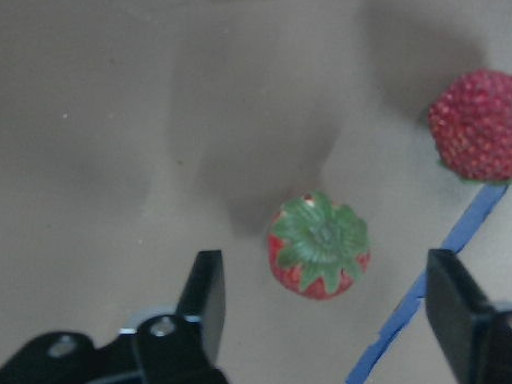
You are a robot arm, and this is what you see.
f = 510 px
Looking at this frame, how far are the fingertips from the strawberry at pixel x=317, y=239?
0.5 inches.
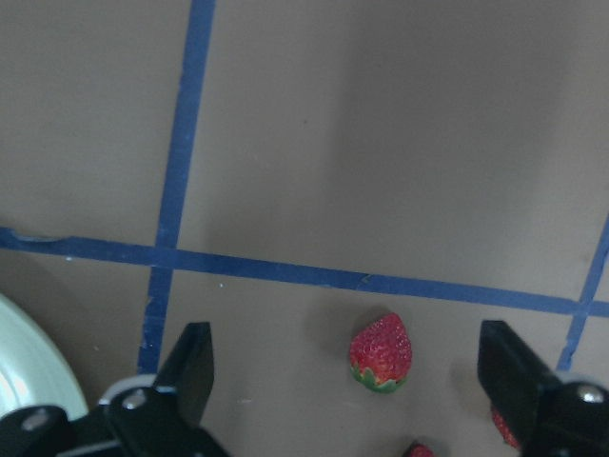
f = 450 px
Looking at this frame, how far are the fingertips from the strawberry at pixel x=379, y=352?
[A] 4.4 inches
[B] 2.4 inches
[B]
